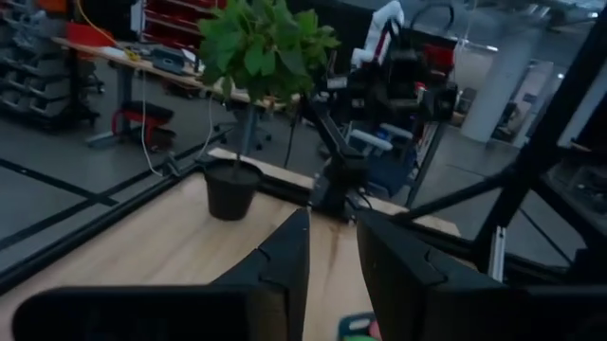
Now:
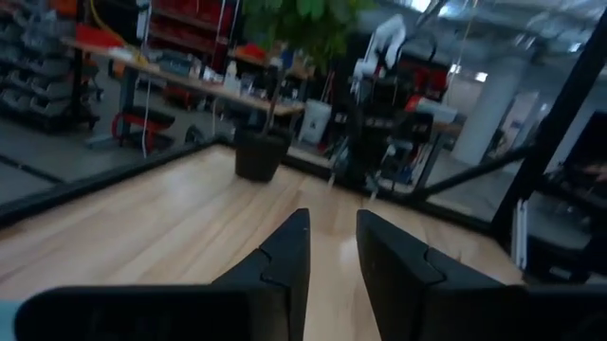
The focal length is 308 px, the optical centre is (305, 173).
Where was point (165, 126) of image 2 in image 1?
[164, 121]
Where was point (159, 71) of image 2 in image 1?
[152, 68]
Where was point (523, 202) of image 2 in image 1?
[501, 229]
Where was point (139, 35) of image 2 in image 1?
[134, 26]
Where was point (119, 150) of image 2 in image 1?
[120, 147]
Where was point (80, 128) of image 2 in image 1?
[80, 125]
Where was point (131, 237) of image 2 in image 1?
hidden
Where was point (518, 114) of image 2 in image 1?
[531, 86]
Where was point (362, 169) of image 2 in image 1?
[340, 194]
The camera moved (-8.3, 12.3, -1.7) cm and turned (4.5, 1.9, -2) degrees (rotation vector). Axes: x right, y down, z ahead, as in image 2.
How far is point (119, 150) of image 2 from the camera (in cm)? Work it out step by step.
Same point in image 1: (120, 147)
Lens distortion: small
Corrected for the turn = (120, 147) rotated by (-4.5, -1.9, 2) degrees = (107, 164)
Shift in y = 164 - 150 = 14 px
Pixels from centre = 164 - 173 = -9 px
Depth = (focal length * move down - pixels from centre * move ahead) / shift = (308 * 12.3 - (-9) * (-1.7)) / 14 = (3788.4 - 15.3) / 14 = 3773.1 / 14 = 269.5 cm
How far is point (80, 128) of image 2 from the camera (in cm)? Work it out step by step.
Same point in image 1: (80, 125)
Lens distortion: small
Corrected for the turn = (80, 125) rotated by (-4.5, -1.9, 2) degrees = (68, 141)
Shift in y = 141 - 128 = 13 px
Pixels from centre = 141 - 173 = -32 px
Depth = (focal length * move down - pixels from centre * move ahead) / shift = (308 * 12.3 - (-32) * (-1.7)) / 13 = (3788.4 - 54.4) / 13 = 3734 / 13 = 287.2 cm
